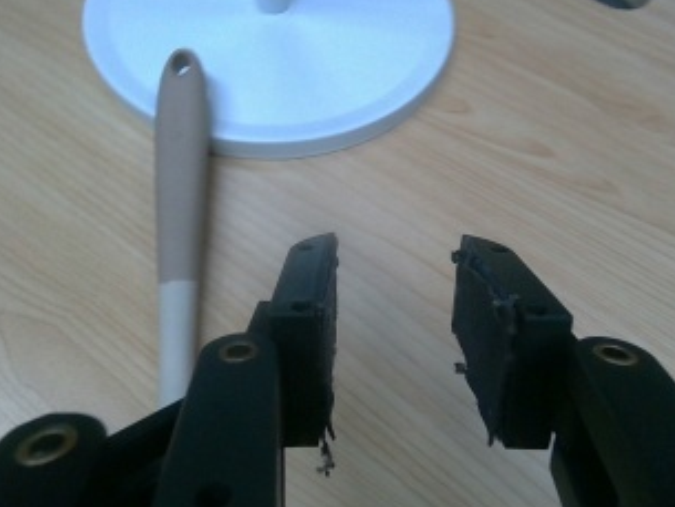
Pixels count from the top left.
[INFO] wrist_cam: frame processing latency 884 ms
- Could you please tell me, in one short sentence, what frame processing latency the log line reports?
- The frame processing latency is 884 ms.
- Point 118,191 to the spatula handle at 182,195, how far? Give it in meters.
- 0.046 m
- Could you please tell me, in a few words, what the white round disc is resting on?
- On a wood-grain surface
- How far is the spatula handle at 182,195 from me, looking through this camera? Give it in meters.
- 0.202 m
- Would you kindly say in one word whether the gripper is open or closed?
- Open
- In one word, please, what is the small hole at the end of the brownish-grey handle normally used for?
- Hanging
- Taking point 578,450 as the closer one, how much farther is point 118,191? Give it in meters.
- 0.160 m
